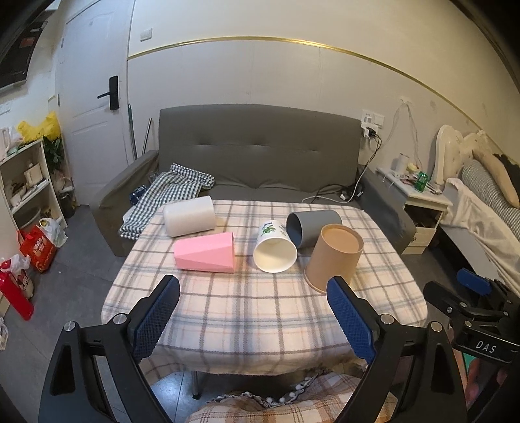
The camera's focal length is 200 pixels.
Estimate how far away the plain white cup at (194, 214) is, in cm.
40.0
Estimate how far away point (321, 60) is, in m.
0.80
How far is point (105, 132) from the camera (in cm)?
108.0
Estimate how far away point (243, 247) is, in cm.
39.0
